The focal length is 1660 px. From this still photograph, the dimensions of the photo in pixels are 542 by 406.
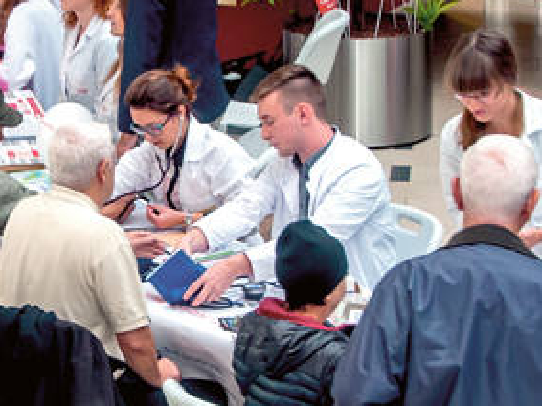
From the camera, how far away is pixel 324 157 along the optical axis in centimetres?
493

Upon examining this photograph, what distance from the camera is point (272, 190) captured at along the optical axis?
510cm

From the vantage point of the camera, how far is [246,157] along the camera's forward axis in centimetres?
540

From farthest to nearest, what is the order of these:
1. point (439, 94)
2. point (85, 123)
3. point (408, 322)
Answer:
1. point (439, 94)
2. point (85, 123)
3. point (408, 322)

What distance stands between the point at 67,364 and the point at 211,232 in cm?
102

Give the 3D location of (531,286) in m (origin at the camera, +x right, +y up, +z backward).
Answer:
(0.48, -0.15, -3.15)

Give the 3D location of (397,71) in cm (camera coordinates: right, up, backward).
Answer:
(62, 65, -834)

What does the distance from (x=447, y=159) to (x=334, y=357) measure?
1.38 m

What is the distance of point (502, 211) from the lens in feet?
10.9

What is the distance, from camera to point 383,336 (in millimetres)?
3210

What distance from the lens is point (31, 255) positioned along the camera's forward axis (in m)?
4.33

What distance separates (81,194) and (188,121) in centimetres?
98

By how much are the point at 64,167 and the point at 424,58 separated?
435cm

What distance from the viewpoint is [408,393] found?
3.21 m

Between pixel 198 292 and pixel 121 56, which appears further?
pixel 121 56

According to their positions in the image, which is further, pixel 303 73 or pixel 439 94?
pixel 439 94

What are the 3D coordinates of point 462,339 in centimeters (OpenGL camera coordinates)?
(36, -26, -315)

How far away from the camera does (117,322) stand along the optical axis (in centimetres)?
430

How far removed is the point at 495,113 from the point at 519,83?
4565 mm

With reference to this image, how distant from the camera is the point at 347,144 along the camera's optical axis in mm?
4947

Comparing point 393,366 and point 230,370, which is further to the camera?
point 230,370

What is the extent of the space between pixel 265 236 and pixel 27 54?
130 cm

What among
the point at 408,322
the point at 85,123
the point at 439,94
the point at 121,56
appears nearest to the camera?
the point at 408,322
